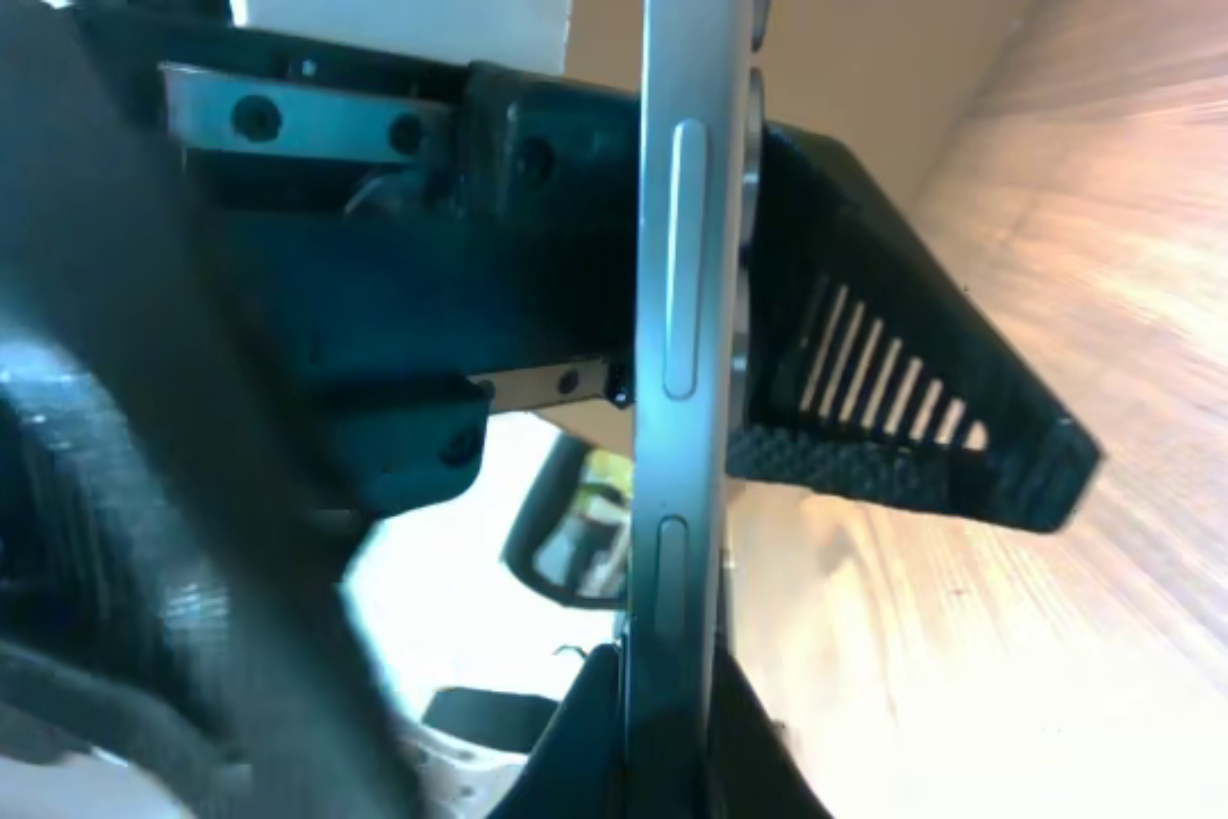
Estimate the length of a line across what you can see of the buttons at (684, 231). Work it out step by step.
Actual size ≈ 2.3 cm
Edge pixels: (678, 399), (689, 120)
Size in pixels = √((689 − 678)² + (399 − 120)²) = 279 px
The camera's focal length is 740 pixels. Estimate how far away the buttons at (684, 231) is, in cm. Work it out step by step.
Distance from the camera = focal length × actual size ÷ size in pixels = 740 × 2.3 ÷ 279 = 6.1 cm
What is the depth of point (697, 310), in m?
0.062
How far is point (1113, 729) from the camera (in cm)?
27.4
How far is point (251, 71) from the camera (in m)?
0.093
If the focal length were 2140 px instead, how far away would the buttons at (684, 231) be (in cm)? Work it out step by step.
Distance from the camera = focal length × actual size ÷ size in pixels = 2140 × 2.3 ÷ 279 = 17.6 cm
